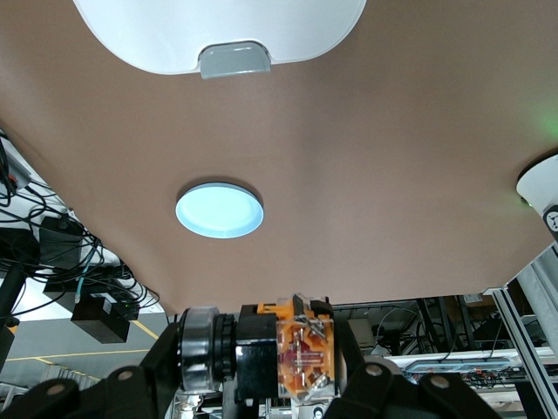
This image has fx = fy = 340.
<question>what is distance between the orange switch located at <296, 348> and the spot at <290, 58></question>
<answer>approx. 10.5 in</answer>
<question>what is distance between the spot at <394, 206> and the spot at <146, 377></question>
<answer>approx. 28.4 in</answer>
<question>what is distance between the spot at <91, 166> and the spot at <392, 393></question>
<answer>approx. 26.1 in</answer>
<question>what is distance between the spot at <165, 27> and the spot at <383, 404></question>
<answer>approx. 12.4 in</answer>
